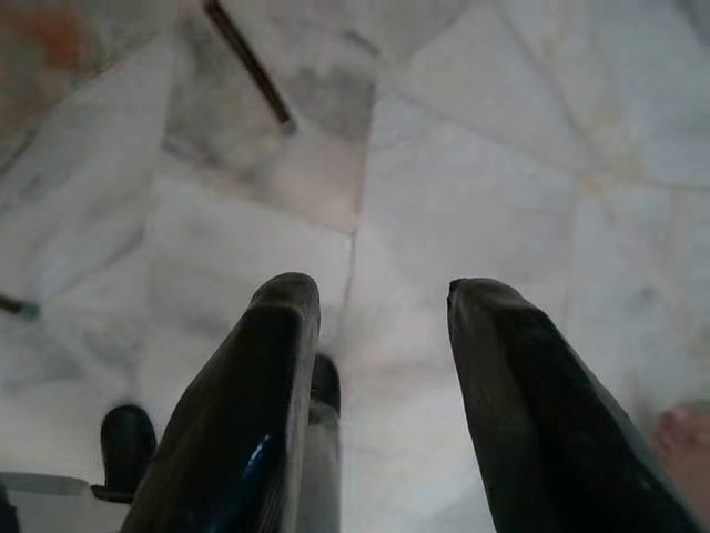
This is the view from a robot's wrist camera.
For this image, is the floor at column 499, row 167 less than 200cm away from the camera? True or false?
True
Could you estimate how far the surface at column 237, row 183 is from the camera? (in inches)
I'd say 26.0in.
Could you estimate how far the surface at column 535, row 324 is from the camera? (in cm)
Depth: 7.0cm.
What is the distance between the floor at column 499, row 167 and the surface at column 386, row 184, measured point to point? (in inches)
Around 6.9in, point to point.
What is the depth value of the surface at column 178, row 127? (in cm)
The surface at column 178, row 127 sits about 66.8cm away.
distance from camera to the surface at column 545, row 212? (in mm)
Approximately 672mm.
